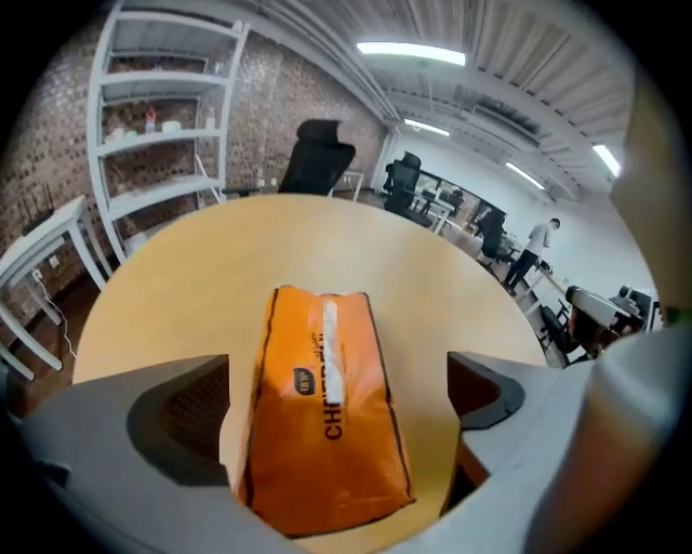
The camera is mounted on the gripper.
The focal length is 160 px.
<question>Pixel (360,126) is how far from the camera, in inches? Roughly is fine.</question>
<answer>120 in</answer>
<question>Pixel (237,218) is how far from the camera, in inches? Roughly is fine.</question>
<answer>13 in</answer>
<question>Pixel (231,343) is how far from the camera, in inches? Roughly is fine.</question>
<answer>6 in</answer>
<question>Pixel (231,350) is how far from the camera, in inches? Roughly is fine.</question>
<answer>6 in</answer>
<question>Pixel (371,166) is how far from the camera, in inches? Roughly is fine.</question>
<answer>184 in</answer>
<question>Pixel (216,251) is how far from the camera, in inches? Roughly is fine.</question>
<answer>9 in</answer>
